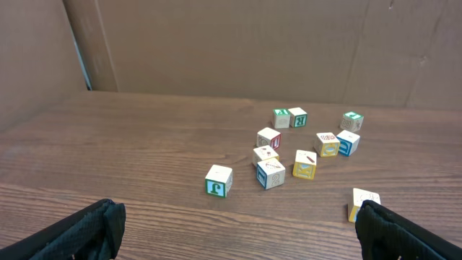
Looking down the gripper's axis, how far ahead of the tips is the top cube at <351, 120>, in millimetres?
Depth-wise, along the approach, the top cube at <351, 120> lies in front of the fingers by 351 mm.

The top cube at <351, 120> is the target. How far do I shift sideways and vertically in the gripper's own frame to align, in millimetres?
In gripper coordinates, pointing the fingers straight at the top cube at <351, 120> calls for a shift of 235 mm right and 111 mm down.

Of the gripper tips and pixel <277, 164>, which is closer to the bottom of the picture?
The gripper tips are closer to the bottom edge than pixel <277, 164>.

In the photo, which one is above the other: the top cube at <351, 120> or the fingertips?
The top cube at <351, 120> appears above the fingertips in the photo.

